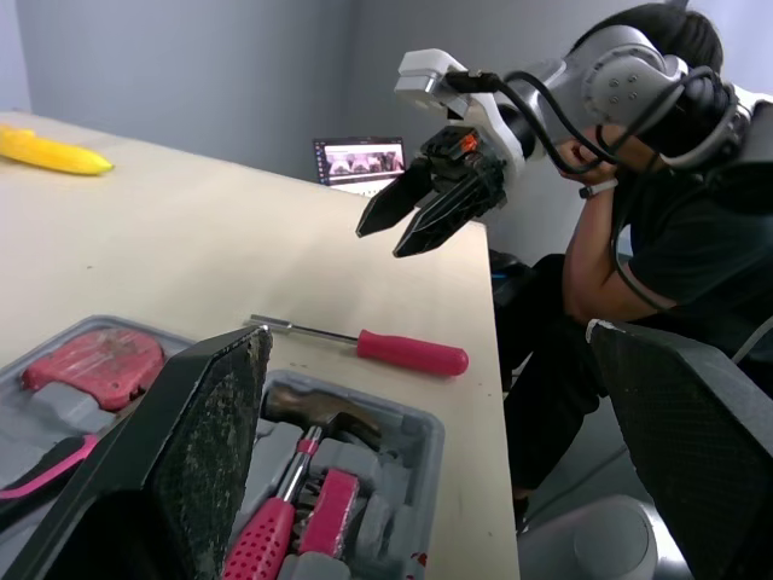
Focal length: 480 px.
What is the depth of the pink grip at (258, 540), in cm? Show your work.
True size ≈ 2.1 cm
Edges: (240, 534), (286, 550)
Size in the image = √((286 − 240)² + (550 − 534)²) = 49 px
Depth = focal length × true size / size in the image = 480 × 2.1 / 49 = 20.6 cm
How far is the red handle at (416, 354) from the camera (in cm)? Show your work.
True size ≈ 8.3 cm
Edges: (358, 343), (467, 365)
Size in the image = √((467 − 358)² + (365 − 343)²) = 111 px
Depth = focal length × true size / size in the image = 480 × 8.3 / 111 = 35.9 cm
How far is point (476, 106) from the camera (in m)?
0.306
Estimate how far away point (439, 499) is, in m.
0.264
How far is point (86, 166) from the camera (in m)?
0.559
